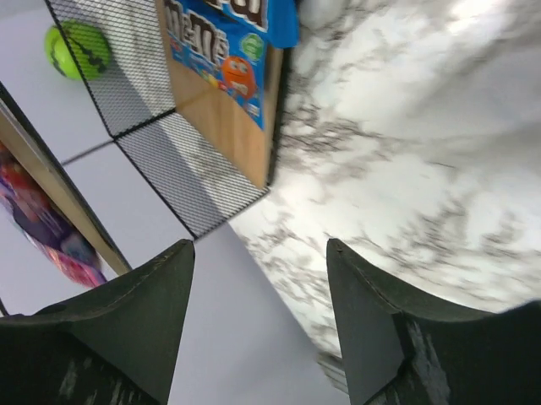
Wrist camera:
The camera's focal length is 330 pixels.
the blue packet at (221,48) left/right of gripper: left
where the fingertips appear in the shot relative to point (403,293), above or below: above
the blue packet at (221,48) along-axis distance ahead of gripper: 5.6 inches
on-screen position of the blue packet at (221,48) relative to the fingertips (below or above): above
